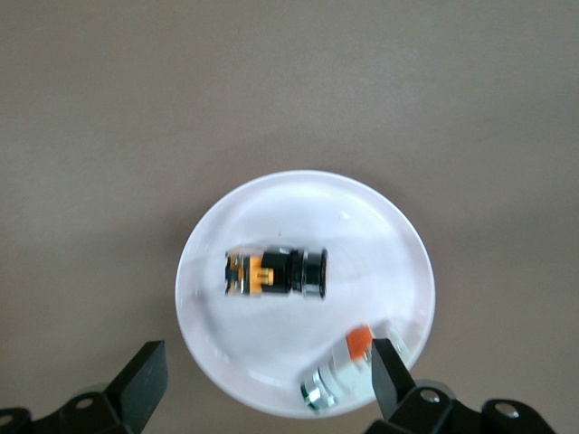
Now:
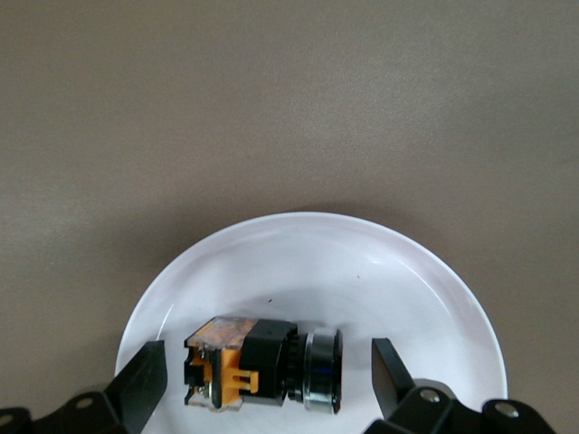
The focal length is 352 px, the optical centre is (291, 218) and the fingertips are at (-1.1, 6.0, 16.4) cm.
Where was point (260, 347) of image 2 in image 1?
[274, 257]
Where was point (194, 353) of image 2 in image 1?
[230, 262]
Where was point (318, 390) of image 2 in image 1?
[311, 283]
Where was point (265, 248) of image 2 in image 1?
[276, 197]
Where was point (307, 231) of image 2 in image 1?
[304, 185]
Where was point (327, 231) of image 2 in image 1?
[318, 185]
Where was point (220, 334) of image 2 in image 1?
[247, 250]
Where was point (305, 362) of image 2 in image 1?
[303, 267]
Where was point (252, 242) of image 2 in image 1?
[267, 194]
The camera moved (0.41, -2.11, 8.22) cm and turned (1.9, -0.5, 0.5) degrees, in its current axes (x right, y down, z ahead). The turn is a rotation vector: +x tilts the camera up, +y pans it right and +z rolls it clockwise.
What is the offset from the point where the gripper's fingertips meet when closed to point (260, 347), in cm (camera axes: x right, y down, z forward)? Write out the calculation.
Match in image 1: (274, 257)
Lens distortion: small
Without the rotation = (274, 257) rotated by (-1.9, 0.5, -0.5) degrees = (277, 269)
Parallax in y = 269 − 347 = -78 px
Pixels from centre = 269 − 218 = 51 px
Depth = (focal length × move down − pixels from centre × move ahead) / parallax = (352 × (-2.11) − 51 × 8.22) / (-78) = (-742.72 − 419.22) / (-78) = -1161.94 / (-78) = 14.9 cm
Right of the camera = (x − centre x) × depth / focal length = (260 − 291) × 14.9 / 352 = -1.3 cm
Down from the camera = (y − centre y) × depth / focal length = (347 − 218) × 14.9 / 352 = 5.5 cm
From the fingertips = (right, down, depth) − fingertips = (-1.3, 5.5, 14.9) − (-1.1, 6.0, 16.4) = (-0.2, -0.5, -1.5) cm
Would closing now pinch that exact spot? yes
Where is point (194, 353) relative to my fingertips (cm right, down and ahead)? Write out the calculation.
Match in image 1: (230, 262)
Lens distortion: small
Without the rotation = (230, 262) rotated by (-1.9, 0.5, -0.5) degrees = (233, 274)
Parallax in y = 274 − 353 = -79 px
Pixels from centre = 274 − 218 = 56 px
Depth = (focal length × move down − pixels from centre × move ahead) / parallax = (352 × (-2.11) − 56 × 8.22) / (-79) = (-742.72 − 460.32) / (-79) = -1203.04 / (-79) = 15.2 cm
Right of the camera = (x − centre x) × depth / focal length = (194 − 291) × 15.2 / 352 = -4.2 cm
Down from the camera = (y − centre y) × depth / focal length = (353 − 218) × 15.2 / 352 = 5.8 cm
From the fingertips = (right, down, depth) − fingertips = (-4.2, 5.8, 15.2) − (-1.1, 6.0, 16.4) = (-3.1, -0.2, -1.2) cm
Would closing now pinch that exact spot? maybe
